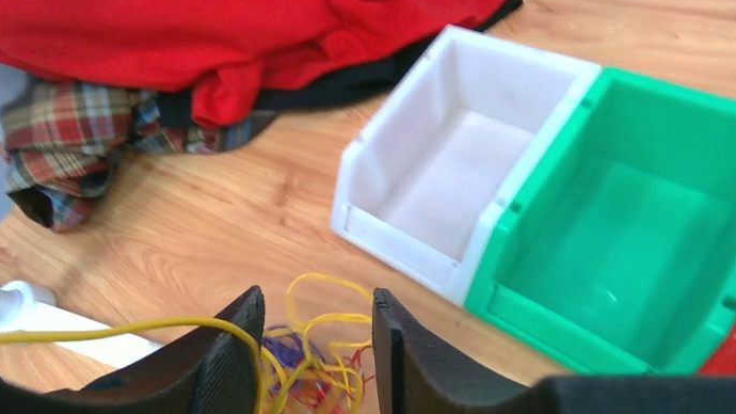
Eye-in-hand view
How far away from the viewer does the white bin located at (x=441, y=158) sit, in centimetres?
40.0 centimetres

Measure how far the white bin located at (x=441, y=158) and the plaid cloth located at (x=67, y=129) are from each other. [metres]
0.347 metres

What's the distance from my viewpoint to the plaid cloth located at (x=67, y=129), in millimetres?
428 millimetres

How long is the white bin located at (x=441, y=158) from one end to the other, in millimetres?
186 millimetres

